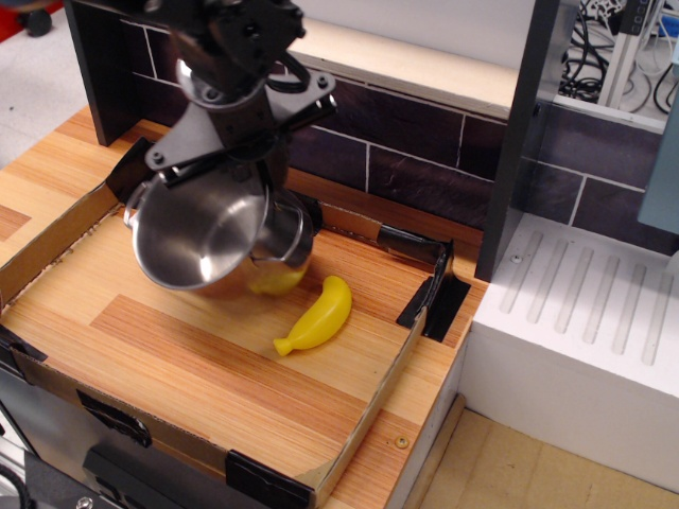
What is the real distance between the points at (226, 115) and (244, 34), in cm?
5.0
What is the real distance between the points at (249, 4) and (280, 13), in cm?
2.4
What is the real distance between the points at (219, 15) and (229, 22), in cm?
0.8
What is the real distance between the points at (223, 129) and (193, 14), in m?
0.095
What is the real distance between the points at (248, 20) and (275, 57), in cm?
3.5
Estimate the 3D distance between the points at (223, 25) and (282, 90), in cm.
10.7
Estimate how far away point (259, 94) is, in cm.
28.0
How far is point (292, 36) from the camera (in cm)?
26.9
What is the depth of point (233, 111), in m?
0.280
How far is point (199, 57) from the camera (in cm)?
25.5
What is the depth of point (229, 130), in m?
0.308
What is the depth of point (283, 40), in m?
0.265
